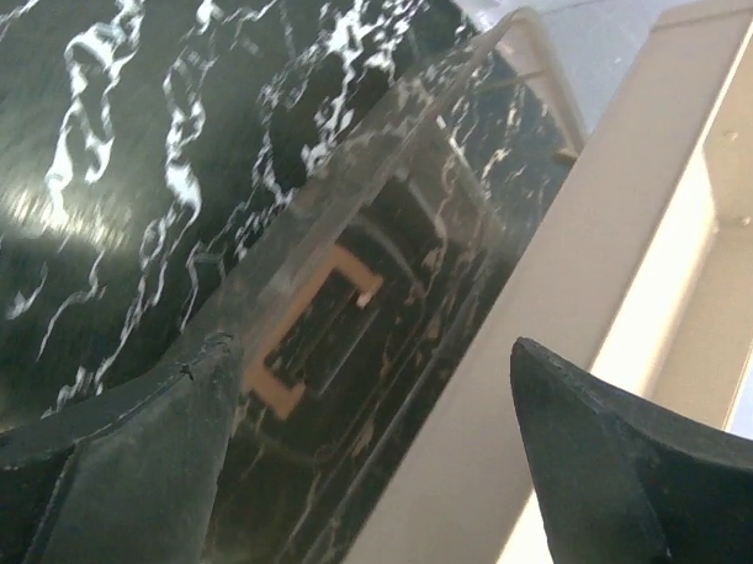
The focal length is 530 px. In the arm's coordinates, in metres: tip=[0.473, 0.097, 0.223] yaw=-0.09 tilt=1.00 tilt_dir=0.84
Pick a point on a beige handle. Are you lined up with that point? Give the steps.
Beige handle: at (300, 303)
Where the gripper would land if lowered vertically: (134, 278)
Offset right in the image ≈ 0.109 m
Offset up in the image ≈ -0.026 m
Image right, in the arm's axes = (cos(yaw), sin(yaw)) = (cos(-0.09), sin(-0.09)) = (0.996, -0.090)
Image up, in the arm's axes = (-sin(yaw), cos(yaw)) = (0.090, 0.996)
Move = offset right × image right + offset up × image up = 0.109 × (0.996, -0.090) + (-0.026) × (0.090, 0.996) = (0.106, -0.036) m
Goal = tip + move = (0.473, 0.097) + (0.106, -0.036) = (0.579, 0.061) m
Length of the move = √(0.106² + (-0.036)²) = 0.112 m
Lined up (within 0.02 m)? 0.112 ≥ 0.02, so no
